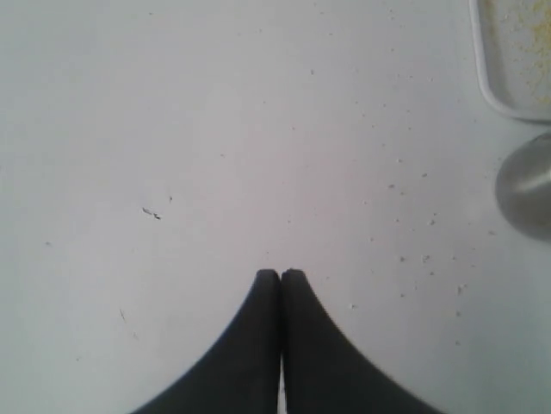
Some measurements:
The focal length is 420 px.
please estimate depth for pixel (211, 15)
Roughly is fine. In this image, the depth of pixel (211, 15) is roughly 14 in.
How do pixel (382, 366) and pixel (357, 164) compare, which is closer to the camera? Between pixel (357, 164) and pixel (382, 366), the nearer to the camera turns out to be pixel (382, 366).
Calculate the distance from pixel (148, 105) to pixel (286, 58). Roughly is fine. The distance from pixel (148, 105) to pixel (286, 58) is 5 in.
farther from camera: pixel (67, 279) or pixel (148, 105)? In this photo, of pixel (67, 279) and pixel (148, 105), the more distant one is pixel (148, 105).
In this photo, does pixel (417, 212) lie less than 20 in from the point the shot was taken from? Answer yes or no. Yes.
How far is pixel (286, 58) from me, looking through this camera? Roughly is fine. From where the picture was taken, pixel (286, 58) is about 14 in away.
